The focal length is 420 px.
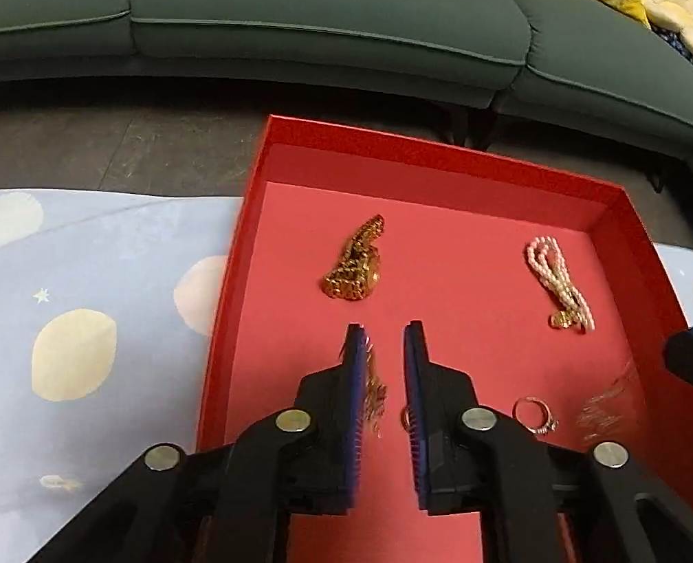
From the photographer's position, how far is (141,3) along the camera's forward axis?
516mm

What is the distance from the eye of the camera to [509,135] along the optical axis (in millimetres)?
1025

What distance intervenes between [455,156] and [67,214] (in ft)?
0.759

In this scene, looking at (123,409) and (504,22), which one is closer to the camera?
(123,409)

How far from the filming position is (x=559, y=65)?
0.644 metres

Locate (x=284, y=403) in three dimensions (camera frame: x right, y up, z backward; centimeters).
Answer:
(-2.7, -5.4, -18.1)

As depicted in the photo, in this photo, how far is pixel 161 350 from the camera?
18.2cm

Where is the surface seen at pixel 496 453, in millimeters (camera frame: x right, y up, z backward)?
(26, -32, -70)

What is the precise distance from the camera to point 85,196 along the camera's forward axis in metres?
0.220

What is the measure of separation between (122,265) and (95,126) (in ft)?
2.652

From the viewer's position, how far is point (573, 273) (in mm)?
255

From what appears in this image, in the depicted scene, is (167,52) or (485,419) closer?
(485,419)

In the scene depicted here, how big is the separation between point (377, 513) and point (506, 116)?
0.878m

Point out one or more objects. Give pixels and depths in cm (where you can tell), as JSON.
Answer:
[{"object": "gold chain", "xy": [377, 397]}, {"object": "pearl bracelet", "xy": [559, 280]}, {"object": "blue patterned cloth", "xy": [5, 322]}, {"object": "gold watch", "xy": [356, 263], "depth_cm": 21.6}, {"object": "shallow red box", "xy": [438, 157], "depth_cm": 23.3}, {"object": "ring", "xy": [535, 414]}]

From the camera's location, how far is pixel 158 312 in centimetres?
19.2

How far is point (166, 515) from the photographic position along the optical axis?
2.35 inches

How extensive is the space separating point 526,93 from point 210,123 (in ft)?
2.167

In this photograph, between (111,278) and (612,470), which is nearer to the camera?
(612,470)
